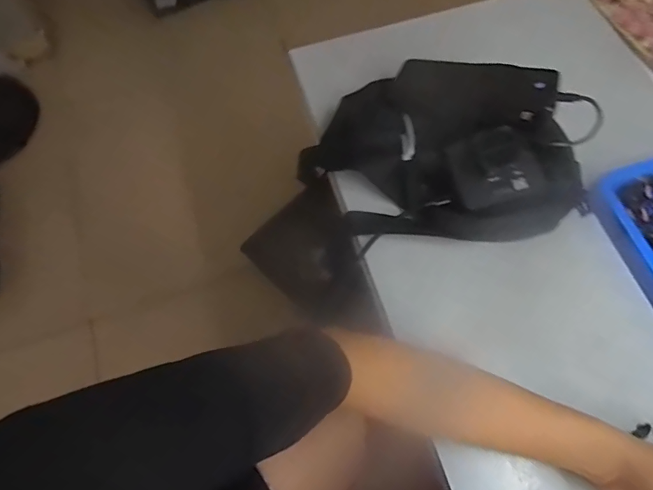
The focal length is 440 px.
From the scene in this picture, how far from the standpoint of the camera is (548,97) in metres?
0.426

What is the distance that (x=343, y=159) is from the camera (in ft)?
1.533

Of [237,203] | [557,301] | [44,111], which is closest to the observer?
[557,301]

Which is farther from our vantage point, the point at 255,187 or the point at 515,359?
the point at 255,187

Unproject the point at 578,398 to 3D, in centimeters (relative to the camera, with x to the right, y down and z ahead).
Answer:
(23.8, 14.5, 41.6)

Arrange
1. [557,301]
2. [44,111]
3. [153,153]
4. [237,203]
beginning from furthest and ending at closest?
[237,203] → [153,153] → [44,111] → [557,301]

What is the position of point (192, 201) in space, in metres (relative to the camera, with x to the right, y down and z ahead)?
(-0.628, -0.204, 2.063)

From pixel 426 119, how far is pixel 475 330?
225 mm

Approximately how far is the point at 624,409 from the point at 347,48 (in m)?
0.494

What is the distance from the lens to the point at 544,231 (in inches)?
17.72

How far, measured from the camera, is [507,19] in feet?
1.890

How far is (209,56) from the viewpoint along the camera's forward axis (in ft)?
5.648

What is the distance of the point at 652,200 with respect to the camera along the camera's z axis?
1.483 ft

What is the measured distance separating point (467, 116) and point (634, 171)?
186mm

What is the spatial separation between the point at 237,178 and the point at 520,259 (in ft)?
6.017

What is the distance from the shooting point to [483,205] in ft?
1.380

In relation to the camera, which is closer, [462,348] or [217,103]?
[462,348]

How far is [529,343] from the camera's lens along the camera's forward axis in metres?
0.441

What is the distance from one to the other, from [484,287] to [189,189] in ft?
5.879

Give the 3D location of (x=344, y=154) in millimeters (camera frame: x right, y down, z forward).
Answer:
(19, -96, 470)

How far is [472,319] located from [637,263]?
0.165 metres

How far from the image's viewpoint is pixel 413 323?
1.547 feet
